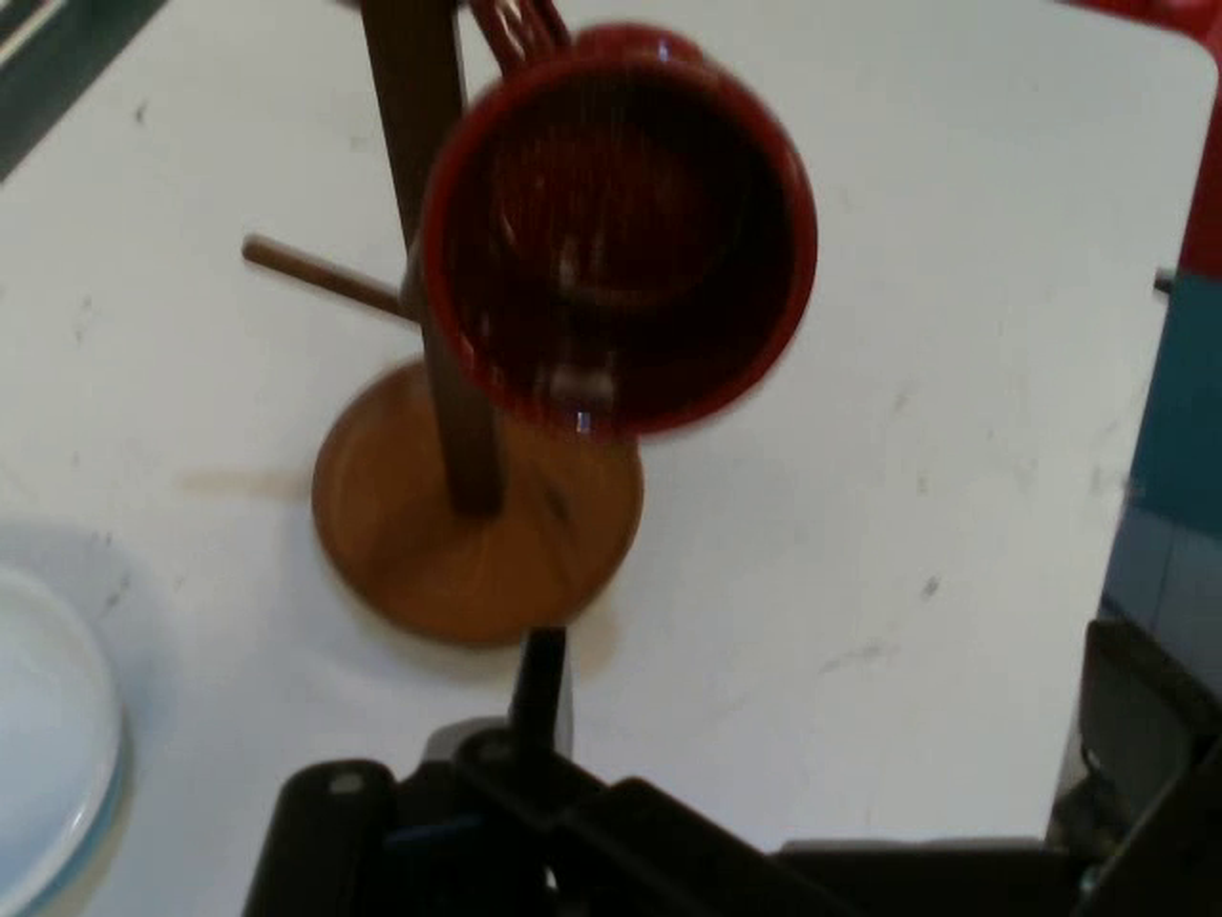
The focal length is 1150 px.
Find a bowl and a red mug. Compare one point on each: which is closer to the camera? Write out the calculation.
Bowl: at (48, 736), depth: about 46.9 cm
Red mug: at (615, 230), depth: about 35.7 cm
Depths: 35.7 < 46.9
Answer: red mug
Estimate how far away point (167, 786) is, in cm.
46.6
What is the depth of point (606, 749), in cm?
47.4
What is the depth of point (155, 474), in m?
0.541
